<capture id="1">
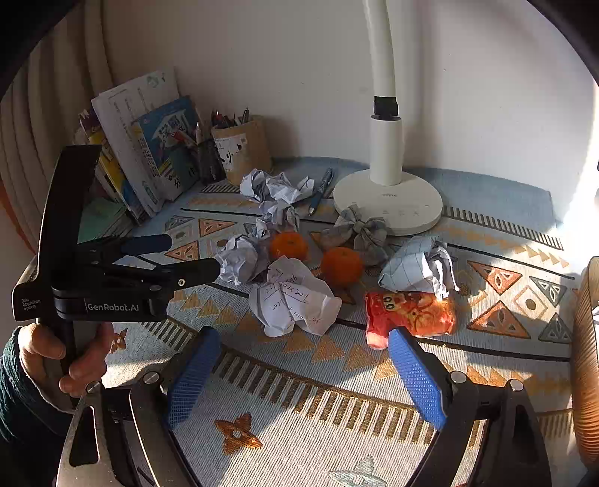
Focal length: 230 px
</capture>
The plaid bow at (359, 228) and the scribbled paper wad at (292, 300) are 127 millimetres apart.
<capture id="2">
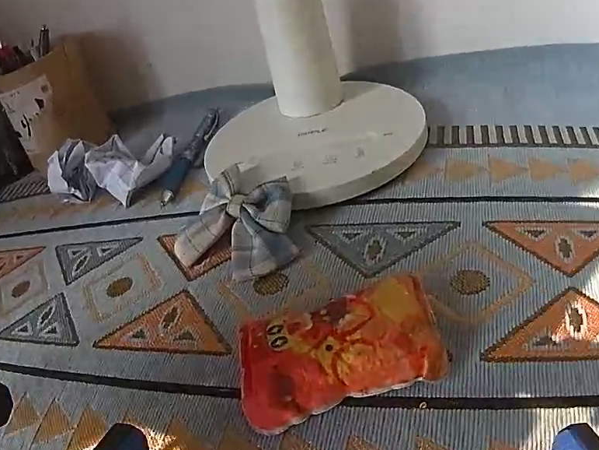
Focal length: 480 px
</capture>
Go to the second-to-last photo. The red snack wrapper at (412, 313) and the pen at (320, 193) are 227 millimetres apart.
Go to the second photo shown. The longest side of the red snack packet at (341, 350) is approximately 83 millimetres.
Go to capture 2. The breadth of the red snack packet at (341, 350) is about 39 millimetres.
